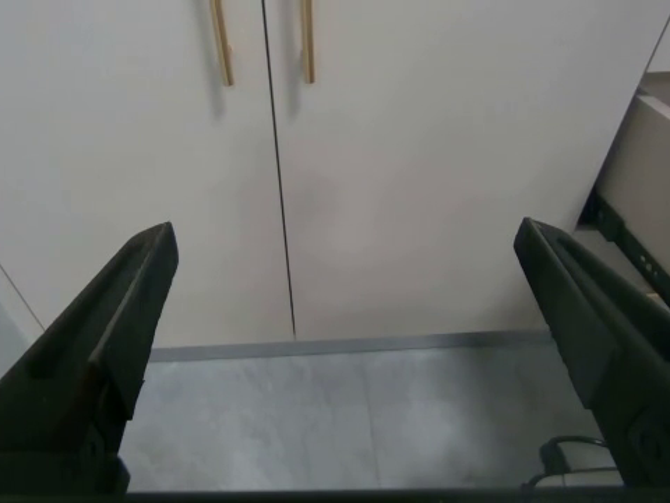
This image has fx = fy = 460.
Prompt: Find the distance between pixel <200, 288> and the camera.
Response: Looks like 0.650 m.

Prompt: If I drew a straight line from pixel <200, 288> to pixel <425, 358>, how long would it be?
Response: roughly 0.447 m

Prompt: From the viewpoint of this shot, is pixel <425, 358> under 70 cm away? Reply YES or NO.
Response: NO

